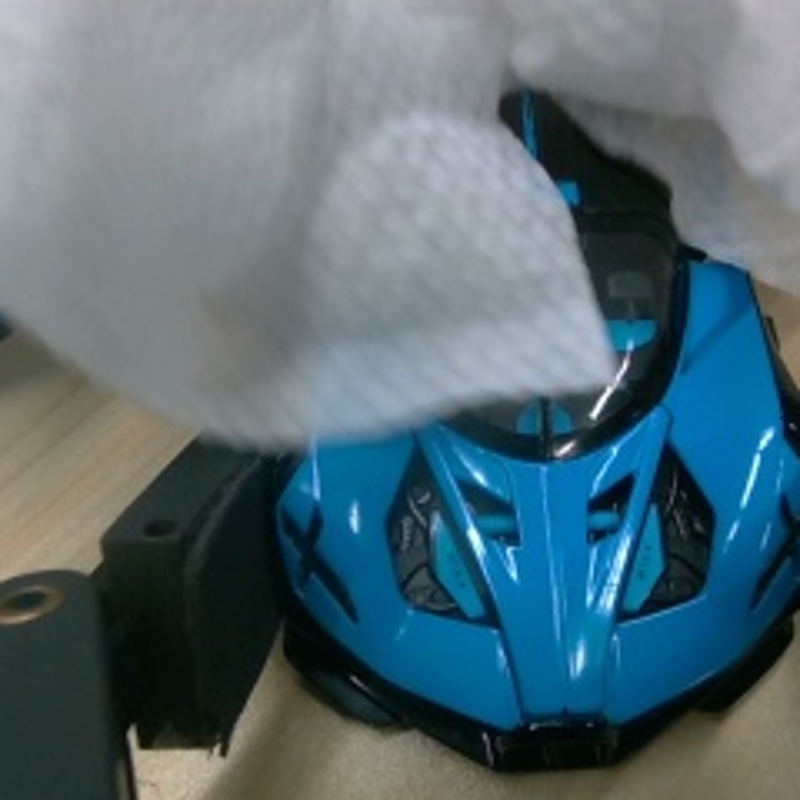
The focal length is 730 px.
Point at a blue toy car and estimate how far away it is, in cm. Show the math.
Location: (548, 551)
Edges: (427, 733), (712, 262)
Apparent span = sqrt((712 - 427)^2 + (733 - 262)^2) = 551 px
Real span ≈ 6.9 cm
Distance = focal length * real span / apparent span = 730 * 6.9 / 551 = 9.1 cm
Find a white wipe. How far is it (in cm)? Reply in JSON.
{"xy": [225, 185], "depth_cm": 7.5}
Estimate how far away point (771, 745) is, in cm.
9.3
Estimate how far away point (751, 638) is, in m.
0.083
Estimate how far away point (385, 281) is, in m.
0.072
